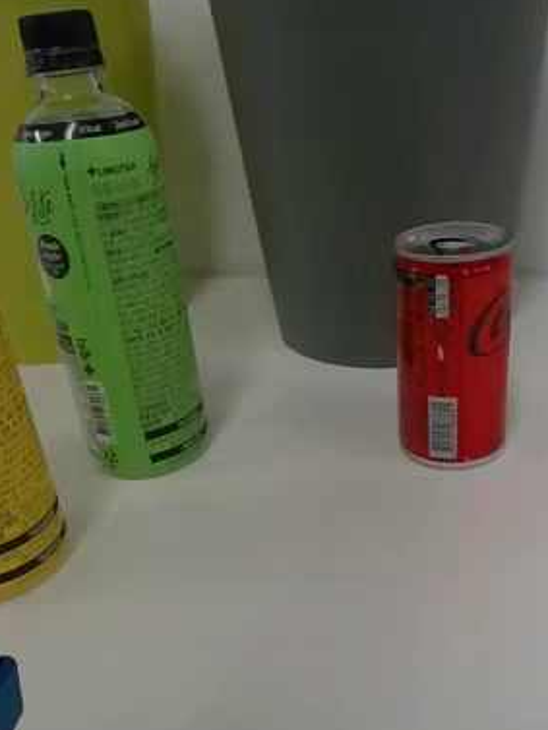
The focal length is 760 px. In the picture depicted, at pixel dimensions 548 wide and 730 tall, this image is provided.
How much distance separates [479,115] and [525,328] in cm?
15.0

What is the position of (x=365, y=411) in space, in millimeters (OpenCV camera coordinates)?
(51, 26, 420)

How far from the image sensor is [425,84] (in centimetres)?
39.1

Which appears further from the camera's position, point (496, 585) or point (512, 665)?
point (496, 585)

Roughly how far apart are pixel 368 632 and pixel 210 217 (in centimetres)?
45.0

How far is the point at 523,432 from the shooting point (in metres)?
0.380

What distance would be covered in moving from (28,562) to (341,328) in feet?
0.779

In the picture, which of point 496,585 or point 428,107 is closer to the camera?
point 496,585

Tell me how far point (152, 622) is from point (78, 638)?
28mm

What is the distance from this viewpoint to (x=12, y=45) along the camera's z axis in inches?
17.24

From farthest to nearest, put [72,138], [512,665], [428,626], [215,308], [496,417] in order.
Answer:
[215,308], [496,417], [72,138], [428,626], [512,665]

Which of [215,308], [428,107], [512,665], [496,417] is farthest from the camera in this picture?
[215,308]

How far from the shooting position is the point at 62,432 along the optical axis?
438mm

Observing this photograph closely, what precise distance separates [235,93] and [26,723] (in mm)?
344

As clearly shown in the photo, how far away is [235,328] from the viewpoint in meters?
0.556

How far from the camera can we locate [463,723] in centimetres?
22.7

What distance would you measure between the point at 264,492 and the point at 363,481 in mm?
47

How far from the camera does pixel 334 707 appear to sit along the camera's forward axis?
9.39 inches

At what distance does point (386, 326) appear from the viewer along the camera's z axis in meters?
0.453

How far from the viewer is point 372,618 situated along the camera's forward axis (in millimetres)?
274

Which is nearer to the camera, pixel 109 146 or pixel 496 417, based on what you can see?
pixel 109 146

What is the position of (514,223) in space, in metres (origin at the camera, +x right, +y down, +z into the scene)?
(0.146, -0.085, 0.467)

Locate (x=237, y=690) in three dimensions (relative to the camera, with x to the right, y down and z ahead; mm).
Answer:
(-13, 112, 250)
